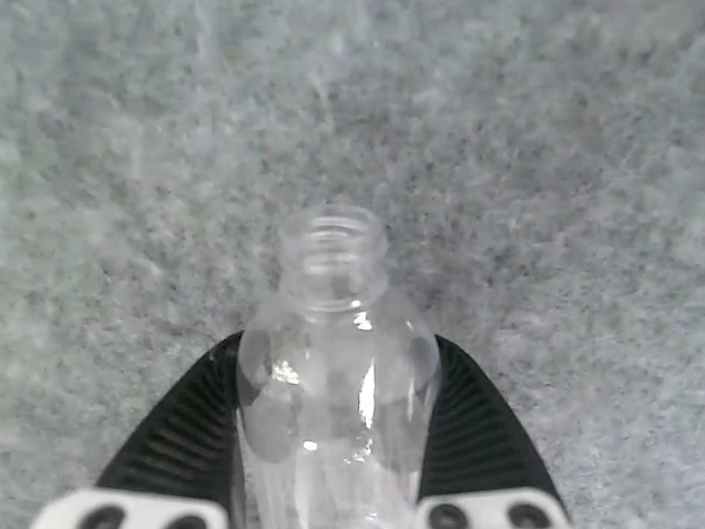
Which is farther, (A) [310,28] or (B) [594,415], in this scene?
(B) [594,415]

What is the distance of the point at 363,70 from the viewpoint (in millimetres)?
106

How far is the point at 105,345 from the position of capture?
0.136 m

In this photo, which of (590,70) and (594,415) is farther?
(594,415)

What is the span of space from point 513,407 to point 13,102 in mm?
145

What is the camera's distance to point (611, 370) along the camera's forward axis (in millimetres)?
135

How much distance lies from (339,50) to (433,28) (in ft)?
0.065

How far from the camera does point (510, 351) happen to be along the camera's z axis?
0.437ft

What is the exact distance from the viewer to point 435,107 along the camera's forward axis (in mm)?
109

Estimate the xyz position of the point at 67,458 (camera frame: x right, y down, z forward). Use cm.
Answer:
(-8.5, 5.8, 15.1)

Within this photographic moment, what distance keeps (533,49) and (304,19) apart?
48 millimetres

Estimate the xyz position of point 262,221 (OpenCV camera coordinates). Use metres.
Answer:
(-0.022, -0.010, 0.121)

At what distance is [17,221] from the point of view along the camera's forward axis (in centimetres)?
12.2

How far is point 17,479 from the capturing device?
155 mm

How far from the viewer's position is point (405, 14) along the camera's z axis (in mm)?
102

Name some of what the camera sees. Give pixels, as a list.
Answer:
- clear bottle (329, 363)

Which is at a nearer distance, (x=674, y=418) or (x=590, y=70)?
(x=590, y=70)

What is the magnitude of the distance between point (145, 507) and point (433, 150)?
3.45 inches
